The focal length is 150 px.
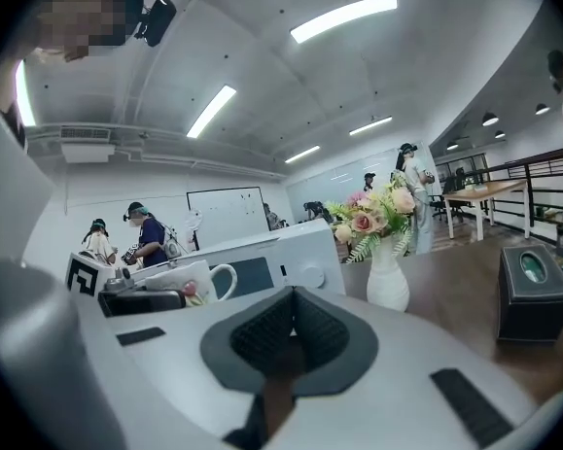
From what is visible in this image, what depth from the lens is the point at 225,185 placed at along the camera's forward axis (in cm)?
396.8

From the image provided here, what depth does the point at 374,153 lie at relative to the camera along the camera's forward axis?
12.702ft

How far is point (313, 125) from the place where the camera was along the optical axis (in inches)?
159.37

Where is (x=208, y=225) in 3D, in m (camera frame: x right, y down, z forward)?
(-1.030, 0.008, 1.988)

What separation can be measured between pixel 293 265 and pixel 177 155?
4.075 m

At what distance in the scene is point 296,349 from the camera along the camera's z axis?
277 mm

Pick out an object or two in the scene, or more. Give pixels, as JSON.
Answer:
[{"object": "microwave", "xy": [282, 254]}]

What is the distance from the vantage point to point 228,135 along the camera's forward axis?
3.766 meters

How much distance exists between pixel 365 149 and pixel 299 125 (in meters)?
2.287

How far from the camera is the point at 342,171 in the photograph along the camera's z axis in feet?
14.961

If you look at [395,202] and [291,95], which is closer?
[395,202]

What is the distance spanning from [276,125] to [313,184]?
2.402 m

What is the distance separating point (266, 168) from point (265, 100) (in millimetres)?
2354

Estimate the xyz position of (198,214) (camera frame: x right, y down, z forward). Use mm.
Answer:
(-1149, -137, 1919)

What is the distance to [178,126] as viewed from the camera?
2643mm

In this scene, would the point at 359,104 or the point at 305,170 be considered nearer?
the point at 359,104

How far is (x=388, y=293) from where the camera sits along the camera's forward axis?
25.4cm

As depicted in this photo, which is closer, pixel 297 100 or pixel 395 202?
pixel 395 202
